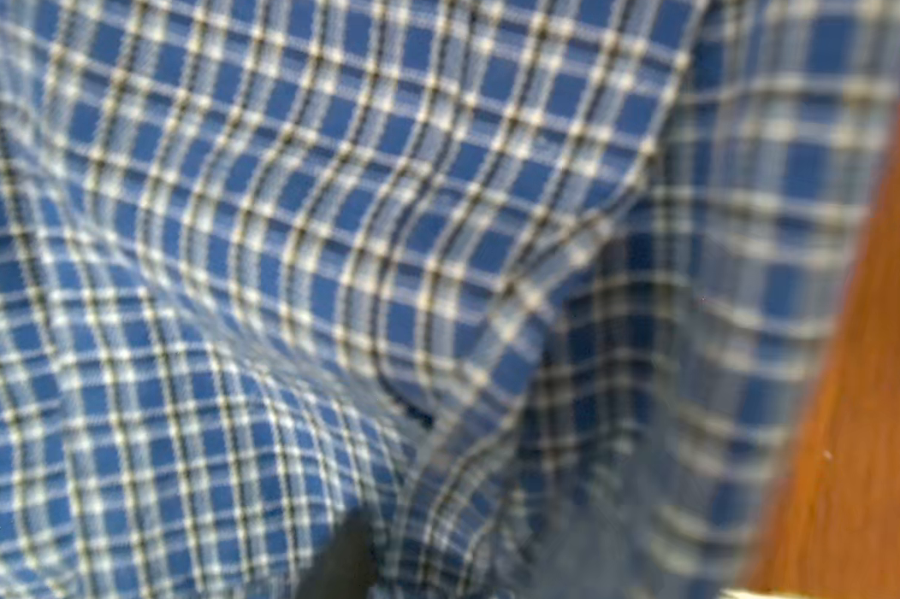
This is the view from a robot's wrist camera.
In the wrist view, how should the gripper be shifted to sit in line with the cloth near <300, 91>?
Left: 0.023 metres and up: 0.068 metres
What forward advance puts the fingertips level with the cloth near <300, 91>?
0.011 metres
